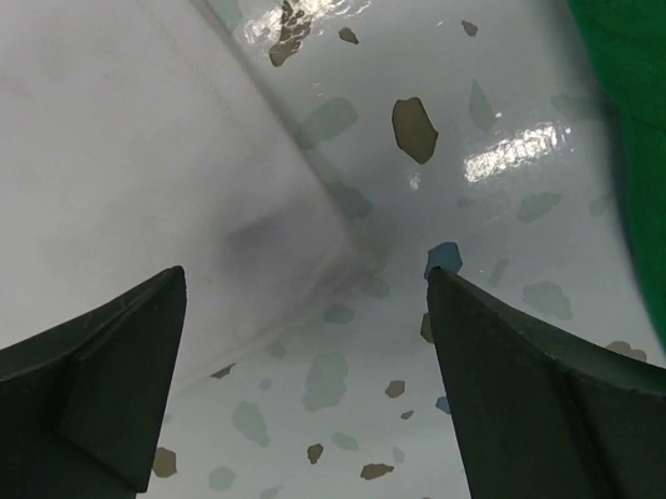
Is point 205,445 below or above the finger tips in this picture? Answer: below
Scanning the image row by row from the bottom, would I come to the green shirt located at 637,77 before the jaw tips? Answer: no
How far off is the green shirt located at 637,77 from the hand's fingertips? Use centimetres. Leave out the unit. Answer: 10.3
